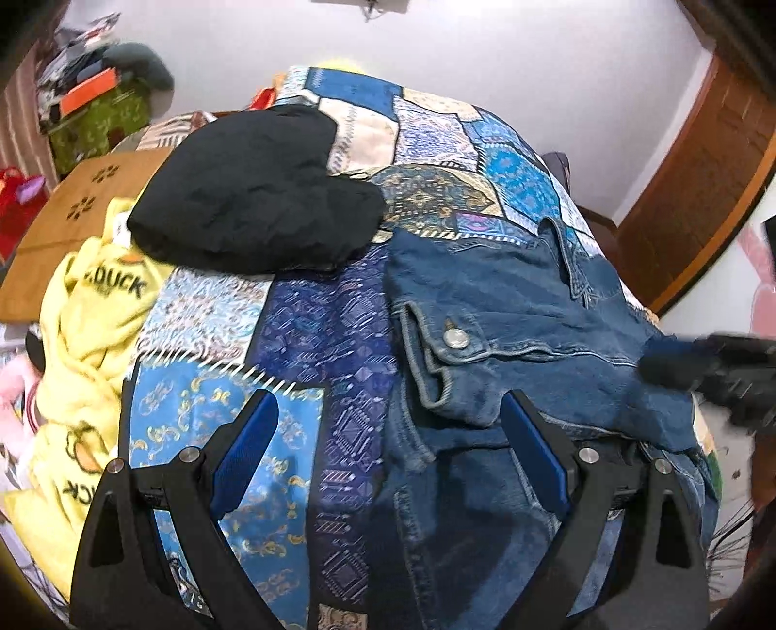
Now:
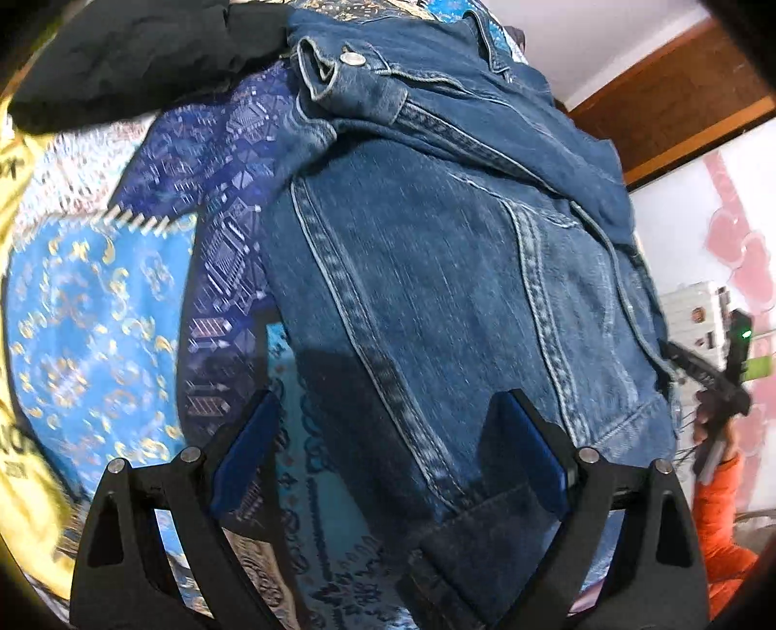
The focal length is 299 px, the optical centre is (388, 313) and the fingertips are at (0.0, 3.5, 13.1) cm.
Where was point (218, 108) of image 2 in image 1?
[327, 289]
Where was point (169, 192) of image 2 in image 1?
[294, 361]
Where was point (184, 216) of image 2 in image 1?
[312, 389]
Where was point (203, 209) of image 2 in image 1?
[329, 387]
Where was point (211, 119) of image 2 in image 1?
[322, 298]
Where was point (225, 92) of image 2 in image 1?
[330, 272]
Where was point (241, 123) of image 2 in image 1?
[354, 318]
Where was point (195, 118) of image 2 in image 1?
[308, 295]
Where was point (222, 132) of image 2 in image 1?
[337, 319]
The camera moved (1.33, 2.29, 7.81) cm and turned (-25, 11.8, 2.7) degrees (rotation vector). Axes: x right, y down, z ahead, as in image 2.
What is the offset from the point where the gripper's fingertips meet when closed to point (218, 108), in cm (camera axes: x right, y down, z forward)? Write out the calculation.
Match in image 1: (327, 289)
Lens distortion: too large to triangulate
Estimated depth: about 17.4 cm
Right of the camera: about -14.1 cm
Down from the camera: about -17.0 cm
Offset = (right, down, depth) - fingertips = (-14.1, -17.0, 17.4) - (0.0, 3.5, 13.1) = (-14.1, -20.5, 4.3) cm
Between the fingers? no
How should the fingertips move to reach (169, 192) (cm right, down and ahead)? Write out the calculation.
Match in image 1: (294, 361)
Lens distortion: too large to triangulate
Estimated depth: about 14.8 cm
Right of the camera: about -14.7 cm
Down from the camera: about -8.1 cm
Offset = (right, down, depth) - fingertips = (-14.7, -8.1, 14.8) - (0.0, 3.5, 13.1) = (-14.7, -11.6, 1.7) cm
Between the fingers? no
